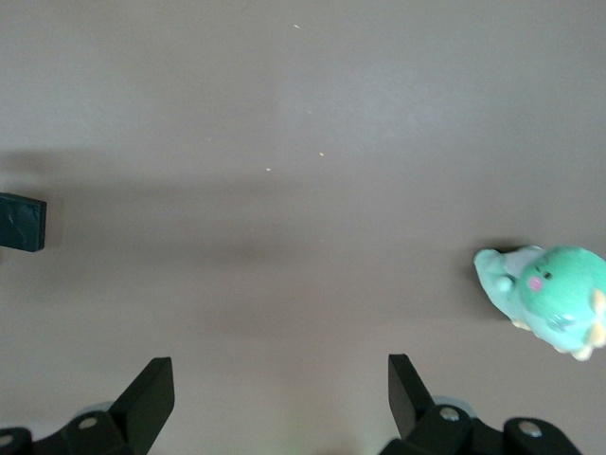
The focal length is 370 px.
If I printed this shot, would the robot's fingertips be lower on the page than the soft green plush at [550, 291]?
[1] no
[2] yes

[2]

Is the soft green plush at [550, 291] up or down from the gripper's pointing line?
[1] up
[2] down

[2]

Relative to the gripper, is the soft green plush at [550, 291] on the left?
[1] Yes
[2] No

[2]

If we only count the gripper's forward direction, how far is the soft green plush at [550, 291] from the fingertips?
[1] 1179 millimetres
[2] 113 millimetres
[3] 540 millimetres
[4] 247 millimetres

[4]

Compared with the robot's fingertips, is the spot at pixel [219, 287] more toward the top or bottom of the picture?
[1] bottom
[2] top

[2]

